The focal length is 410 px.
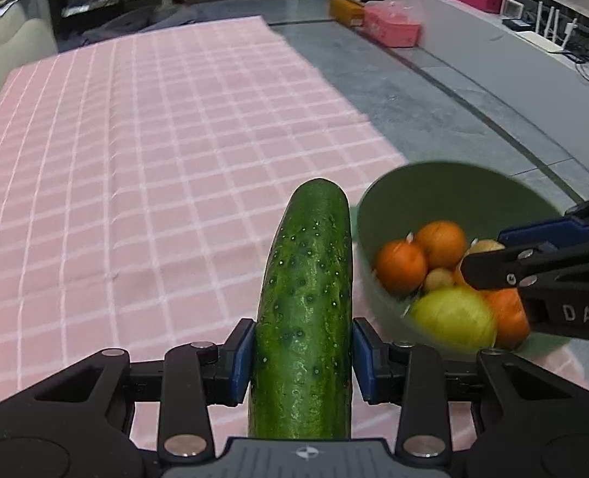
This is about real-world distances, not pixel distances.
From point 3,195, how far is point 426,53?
6.641 ft

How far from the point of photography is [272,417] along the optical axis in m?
0.112

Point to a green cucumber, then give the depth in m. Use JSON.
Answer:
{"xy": [308, 302], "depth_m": 0.135}

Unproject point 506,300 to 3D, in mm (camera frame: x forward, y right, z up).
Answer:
(287, 166, -49)

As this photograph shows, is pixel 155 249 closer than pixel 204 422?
No

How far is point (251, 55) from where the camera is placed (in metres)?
0.701

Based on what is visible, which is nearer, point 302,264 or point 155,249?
point 302,264

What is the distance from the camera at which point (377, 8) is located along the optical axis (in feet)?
6.242

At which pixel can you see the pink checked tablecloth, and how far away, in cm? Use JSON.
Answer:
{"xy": [151, 171], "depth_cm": 44.8}

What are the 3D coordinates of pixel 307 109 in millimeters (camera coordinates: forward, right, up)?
(557, 17, 183)

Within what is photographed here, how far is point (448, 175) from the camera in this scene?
0.346 m

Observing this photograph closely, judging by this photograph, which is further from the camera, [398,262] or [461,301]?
[398,262]

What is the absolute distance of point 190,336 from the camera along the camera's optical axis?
30.8 centimetres

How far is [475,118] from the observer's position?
141.2cm

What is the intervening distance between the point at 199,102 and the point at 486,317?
488 millimetres

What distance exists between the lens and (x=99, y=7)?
201.8 cm

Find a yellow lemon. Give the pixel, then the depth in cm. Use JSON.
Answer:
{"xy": [454, 316], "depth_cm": 25.5}

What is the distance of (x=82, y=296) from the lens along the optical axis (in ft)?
1.069

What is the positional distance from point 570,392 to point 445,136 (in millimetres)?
1374

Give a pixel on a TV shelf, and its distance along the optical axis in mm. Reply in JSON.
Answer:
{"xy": [518, 62], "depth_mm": 1385}

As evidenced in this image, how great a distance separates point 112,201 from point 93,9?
93.38 inches

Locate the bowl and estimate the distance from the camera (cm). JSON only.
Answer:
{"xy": [435, 189], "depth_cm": 35.2}
